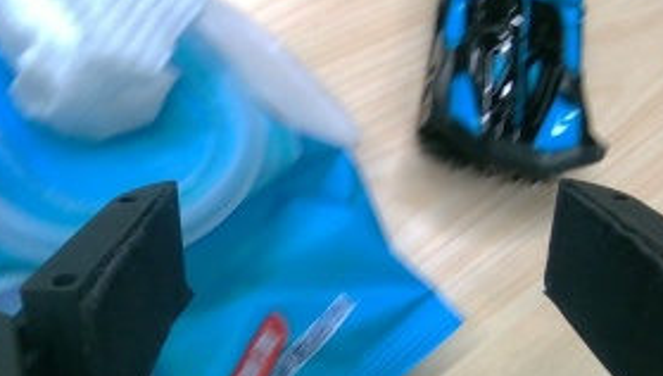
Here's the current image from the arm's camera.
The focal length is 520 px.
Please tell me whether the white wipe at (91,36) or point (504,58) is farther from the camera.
point (504,58)

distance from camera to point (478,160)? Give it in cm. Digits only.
20.1

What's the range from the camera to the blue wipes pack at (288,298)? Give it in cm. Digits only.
14.9

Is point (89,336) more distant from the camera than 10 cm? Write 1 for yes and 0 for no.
0

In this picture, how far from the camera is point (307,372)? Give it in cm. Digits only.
15.1

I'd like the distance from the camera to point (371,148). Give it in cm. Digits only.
22.5

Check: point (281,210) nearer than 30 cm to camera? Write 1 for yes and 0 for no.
1

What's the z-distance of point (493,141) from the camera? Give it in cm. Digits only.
19.7

